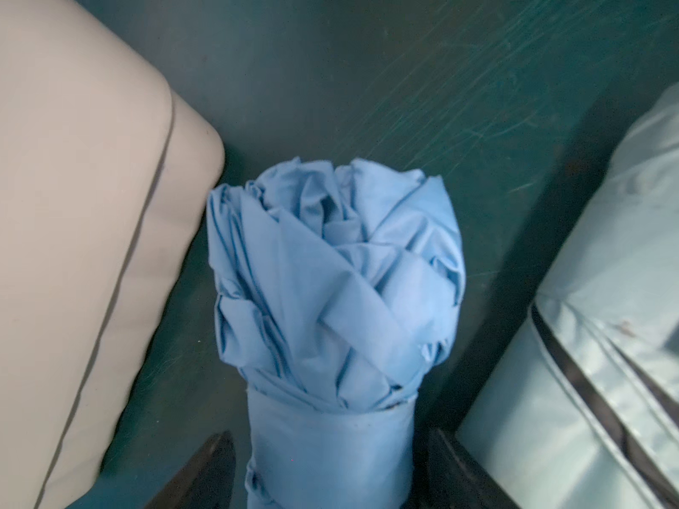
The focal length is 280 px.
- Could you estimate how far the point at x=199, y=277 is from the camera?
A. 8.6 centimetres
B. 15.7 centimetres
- B. 15.7 centimetres
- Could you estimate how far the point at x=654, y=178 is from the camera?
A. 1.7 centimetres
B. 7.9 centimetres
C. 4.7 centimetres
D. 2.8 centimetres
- B. 7.9 centimetres
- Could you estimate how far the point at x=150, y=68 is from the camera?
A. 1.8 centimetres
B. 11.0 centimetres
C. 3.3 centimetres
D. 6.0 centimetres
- B. 11.0 centimetres
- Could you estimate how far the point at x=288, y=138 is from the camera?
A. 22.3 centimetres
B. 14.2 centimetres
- B. 14.2 centimetres
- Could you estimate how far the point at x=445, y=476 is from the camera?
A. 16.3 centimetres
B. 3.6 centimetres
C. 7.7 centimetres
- C. 7.7 centimetres
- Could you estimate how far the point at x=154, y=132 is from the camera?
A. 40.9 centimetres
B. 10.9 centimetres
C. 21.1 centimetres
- B. 10.9 centimetres
